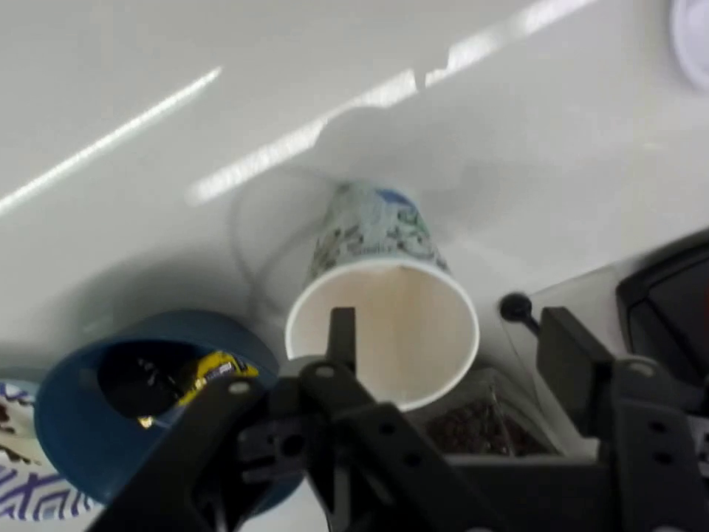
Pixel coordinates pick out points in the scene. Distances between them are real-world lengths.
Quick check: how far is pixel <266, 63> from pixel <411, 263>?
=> 14.3 cm
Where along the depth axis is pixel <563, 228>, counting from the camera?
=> 33.3 cm
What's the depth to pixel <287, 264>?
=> 34.2 cm
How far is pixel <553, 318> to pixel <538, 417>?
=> 25.4 cm
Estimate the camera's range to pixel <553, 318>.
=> 15.6 cm
